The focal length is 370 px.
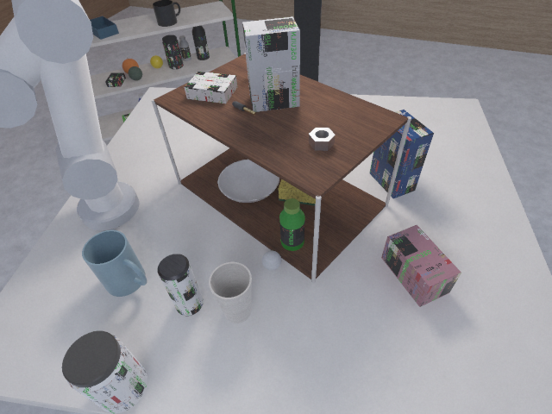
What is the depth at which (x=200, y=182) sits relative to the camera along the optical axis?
3.062 feet

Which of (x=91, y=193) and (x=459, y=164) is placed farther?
(x=459, y=164)

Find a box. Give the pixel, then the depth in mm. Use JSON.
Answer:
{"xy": [408, 159], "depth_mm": 793}

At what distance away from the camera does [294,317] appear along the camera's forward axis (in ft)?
2.24

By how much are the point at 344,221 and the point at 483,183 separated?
1.222 feet

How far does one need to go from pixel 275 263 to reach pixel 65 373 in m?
0.39

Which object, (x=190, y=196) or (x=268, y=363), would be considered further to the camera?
(x=190, y=196)

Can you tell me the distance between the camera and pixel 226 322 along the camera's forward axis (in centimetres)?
68.3

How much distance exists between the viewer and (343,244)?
2.564 feet

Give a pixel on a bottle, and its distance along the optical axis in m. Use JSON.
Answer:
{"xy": [291, 225], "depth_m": 0.716}

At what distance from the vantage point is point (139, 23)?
1.73m

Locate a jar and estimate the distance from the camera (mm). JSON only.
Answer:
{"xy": [104, 372], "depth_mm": 497}

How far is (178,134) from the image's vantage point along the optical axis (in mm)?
1090

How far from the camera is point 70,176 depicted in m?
0.72

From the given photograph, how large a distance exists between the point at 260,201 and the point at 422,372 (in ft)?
1.58

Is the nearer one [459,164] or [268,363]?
[268,363]

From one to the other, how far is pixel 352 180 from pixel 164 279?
530mm

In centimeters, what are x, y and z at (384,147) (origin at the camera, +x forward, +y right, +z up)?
(84.0, 24.8, 13.5)

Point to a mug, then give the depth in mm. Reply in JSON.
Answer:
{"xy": [116, 269], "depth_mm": 669}

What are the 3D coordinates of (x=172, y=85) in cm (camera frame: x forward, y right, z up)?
(275.1, -77.3, 90.9)

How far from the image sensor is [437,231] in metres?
0.80
